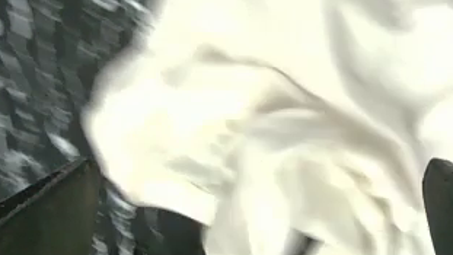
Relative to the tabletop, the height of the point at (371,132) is 1.9 cm.
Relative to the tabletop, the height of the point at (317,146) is 3.1 cm.
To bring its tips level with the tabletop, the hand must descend 20.0 cm.
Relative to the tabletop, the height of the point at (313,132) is 2.5 cm.
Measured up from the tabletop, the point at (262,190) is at 4.3 cm.
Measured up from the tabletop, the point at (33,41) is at 0.0 cm.
